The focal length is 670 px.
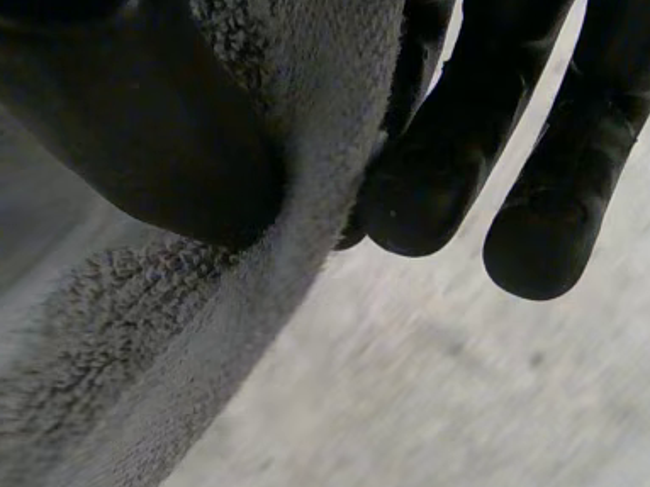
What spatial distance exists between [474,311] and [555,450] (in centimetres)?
12.3

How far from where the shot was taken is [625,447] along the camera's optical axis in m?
0.491

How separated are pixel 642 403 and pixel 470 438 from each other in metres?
0.135

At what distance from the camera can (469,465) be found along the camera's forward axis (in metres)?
0.493

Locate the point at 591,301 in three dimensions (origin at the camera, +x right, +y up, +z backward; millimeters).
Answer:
(213, -47, -533)

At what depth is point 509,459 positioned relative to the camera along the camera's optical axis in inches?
19.39

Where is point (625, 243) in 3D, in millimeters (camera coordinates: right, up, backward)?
(246, 0, -548)

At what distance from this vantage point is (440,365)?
0.520 meters

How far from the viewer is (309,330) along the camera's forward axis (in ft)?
1.759

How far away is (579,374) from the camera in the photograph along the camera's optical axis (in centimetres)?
51.3

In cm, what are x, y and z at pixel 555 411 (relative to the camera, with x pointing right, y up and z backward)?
(17.7, -12.9, -50.3)

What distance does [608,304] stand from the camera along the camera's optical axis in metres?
0.531

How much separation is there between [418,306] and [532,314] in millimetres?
91

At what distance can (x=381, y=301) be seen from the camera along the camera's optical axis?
54.1cm

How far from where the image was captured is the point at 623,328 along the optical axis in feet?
1.719
